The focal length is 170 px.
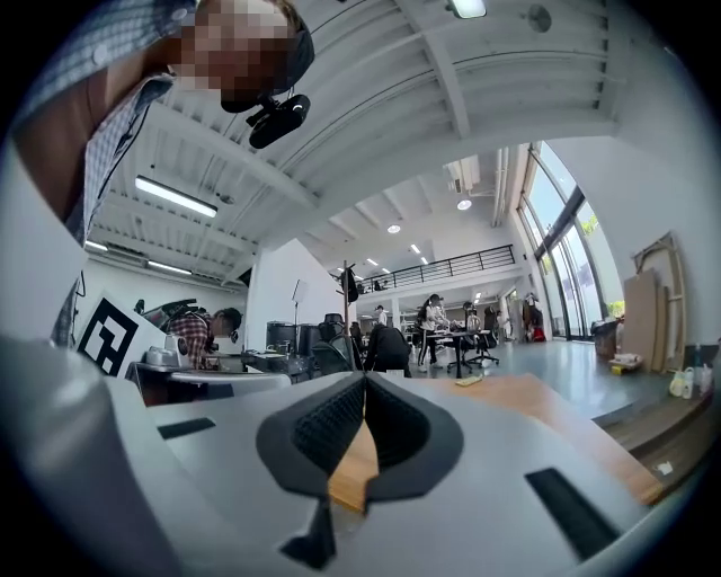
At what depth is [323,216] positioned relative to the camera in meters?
2.135

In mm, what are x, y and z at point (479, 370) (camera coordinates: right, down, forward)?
(1933, 1351, 2391)

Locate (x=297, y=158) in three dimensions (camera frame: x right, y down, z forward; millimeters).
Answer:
(-731, -1451, 1530)

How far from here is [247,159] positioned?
1314mm

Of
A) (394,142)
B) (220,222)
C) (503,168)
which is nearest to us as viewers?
(394,142)

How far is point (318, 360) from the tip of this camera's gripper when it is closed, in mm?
1239

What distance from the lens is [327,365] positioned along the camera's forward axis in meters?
1.168

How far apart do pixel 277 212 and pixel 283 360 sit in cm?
215.3

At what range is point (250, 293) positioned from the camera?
2955 mm

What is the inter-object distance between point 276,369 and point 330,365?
70.6 centimetres

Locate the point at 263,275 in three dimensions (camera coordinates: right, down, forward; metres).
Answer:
(-1.986, -0.283, 3.045)

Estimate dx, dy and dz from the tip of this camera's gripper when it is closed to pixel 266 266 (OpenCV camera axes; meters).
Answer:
(-1.961, -0.524, 3.023)

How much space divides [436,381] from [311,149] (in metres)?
2.343

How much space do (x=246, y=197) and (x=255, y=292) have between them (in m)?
1.699

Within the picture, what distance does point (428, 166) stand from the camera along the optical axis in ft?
4.729

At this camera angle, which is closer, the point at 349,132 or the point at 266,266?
the point at 349,132

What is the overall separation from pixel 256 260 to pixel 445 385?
366.6 cm

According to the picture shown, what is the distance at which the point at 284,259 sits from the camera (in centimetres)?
356.7

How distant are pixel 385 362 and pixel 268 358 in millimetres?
1250

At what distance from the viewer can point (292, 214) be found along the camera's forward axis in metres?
2.438

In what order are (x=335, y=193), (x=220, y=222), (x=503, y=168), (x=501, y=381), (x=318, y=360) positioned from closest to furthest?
(x=501, y=381), (x=318, y=360), (x=335, y=193), (x=220, y=222), (x=503, y=168)

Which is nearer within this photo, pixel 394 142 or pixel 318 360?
pixel 318 360

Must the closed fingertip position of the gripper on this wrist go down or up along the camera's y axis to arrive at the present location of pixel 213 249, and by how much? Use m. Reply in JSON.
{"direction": "up", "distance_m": 0.977}

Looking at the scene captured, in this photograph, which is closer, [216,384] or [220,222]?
[216,384]

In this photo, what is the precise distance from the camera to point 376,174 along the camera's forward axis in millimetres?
1680

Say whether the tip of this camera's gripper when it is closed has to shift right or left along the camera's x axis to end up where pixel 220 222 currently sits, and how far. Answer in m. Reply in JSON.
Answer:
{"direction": "left", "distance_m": 2.535}

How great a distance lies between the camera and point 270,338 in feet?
9.602
